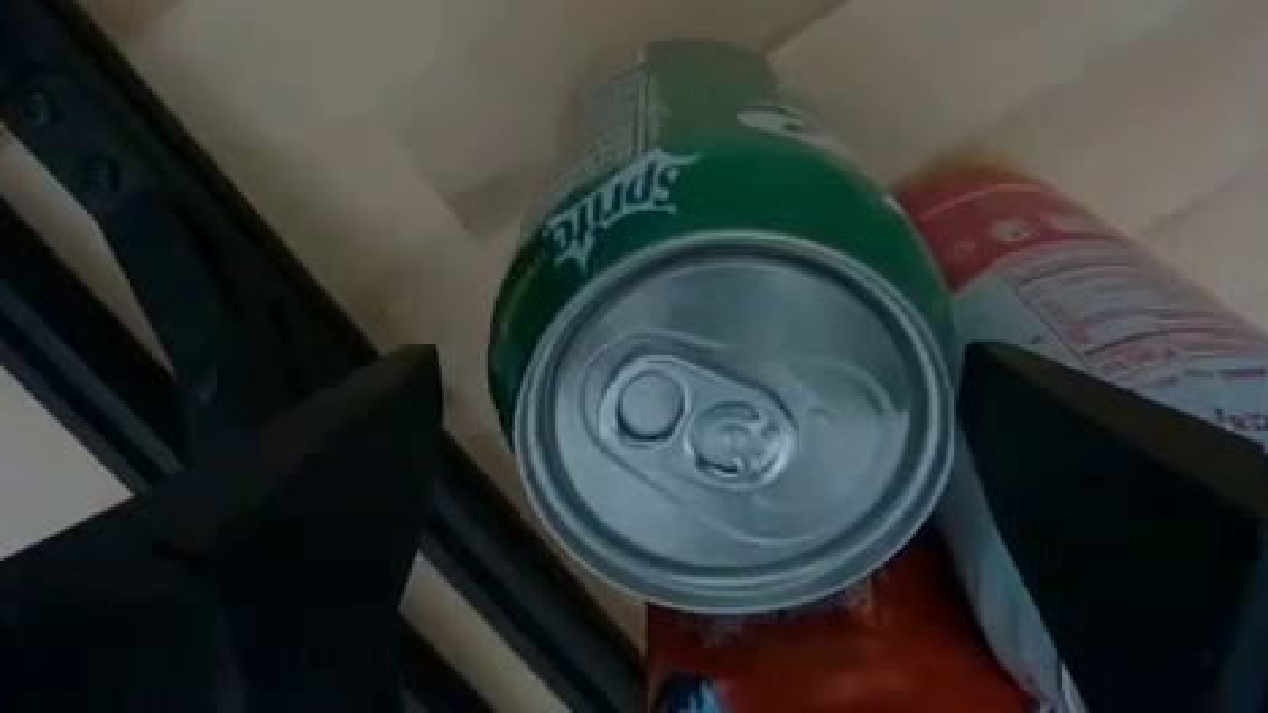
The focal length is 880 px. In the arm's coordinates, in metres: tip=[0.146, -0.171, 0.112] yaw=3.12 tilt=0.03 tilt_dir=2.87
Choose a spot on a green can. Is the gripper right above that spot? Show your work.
Green can: pixel (730, 348)
Spot straight below the gripper: (694, 386)
Error right in the picture ≈ 0.005 m
Error up in the picture ≈ 0.005 m
Picture right, in the arm's axes = (cos(yaw), sin(yaw)) = (cos(3.12), sin(3.12)) = (-1.000, 0.022)
Picture up, in the arm's axes = (-sin(yaw), cos(yaw)) = (-0.022, -1.000)
Move = error right × picture right + error up × picture up = 0.005 × (-1.000, 0.022) + 0.005 × (-0.022, -1.000) = (-0.005, -0.005) m
New position = tip + move = (0.146, -0.171) + (-0.005, -0.005) = (0.141, -0.176) m
Length of the move = √((-0.005)² + (-0.005)²) = 0.007 m
Lined up (within 0.02 m)? 0.007 < 0.02, so yes
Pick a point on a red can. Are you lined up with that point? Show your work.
Red can: pixel (827, 646)
Spot straight below the gripper: (694, 386)
Error right in the picture ≈ 0.024 m
Error up in the picture ≈ -0.053 m
Picture right, in the arm's axes = (cos(yaw), sin(yaw)) = (cos(3.12), sin(3.12)) = (-1.000, 0.022)
Picture up, in the arm's axes = (-sin(yaw), cos(yaw)) = (-0.022, -1.000)
Move = error right × picture right + error up × picture up = 0.024 × (-1.000, 0.022) + (-0.053) × (-0.022, -1.000) = (-0.023, 0.054) m
New position = tip + move = (0.146, -0.171) + (-0.023, 0.054) = (0.123, -0.117) m
Length of the move = √((-0.023)² + 0.054²) = 0.059 m
Lined up (within 0.02 m)? 0.059 ≥ 0.02, so no
